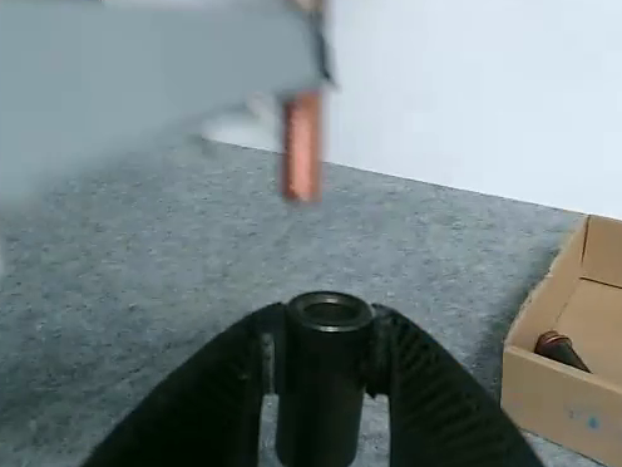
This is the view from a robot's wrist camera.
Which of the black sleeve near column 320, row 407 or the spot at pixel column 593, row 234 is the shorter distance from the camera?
The black sleeve near column 320, row 407 is closer.
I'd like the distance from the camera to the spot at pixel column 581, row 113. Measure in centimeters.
Maybe 42 cm.
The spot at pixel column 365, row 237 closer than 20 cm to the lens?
no
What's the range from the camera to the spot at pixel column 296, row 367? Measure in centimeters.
11 cm.
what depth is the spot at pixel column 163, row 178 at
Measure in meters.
That's 0.62 m.
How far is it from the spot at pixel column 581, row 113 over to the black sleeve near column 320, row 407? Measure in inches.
They're about 15 in apart.
